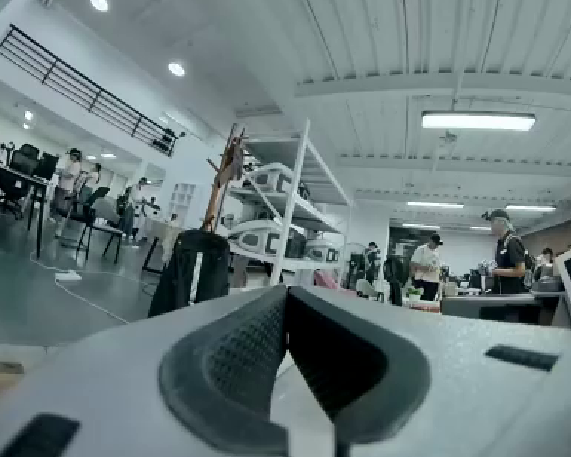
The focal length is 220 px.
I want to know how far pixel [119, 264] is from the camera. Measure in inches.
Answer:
105.8in.
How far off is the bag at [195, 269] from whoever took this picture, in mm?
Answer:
1028mm.
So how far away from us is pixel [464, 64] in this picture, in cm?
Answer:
124.6cm.
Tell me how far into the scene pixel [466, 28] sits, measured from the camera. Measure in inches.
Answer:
38.2in.
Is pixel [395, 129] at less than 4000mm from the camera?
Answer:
Yes.
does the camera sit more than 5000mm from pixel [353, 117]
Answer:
No.
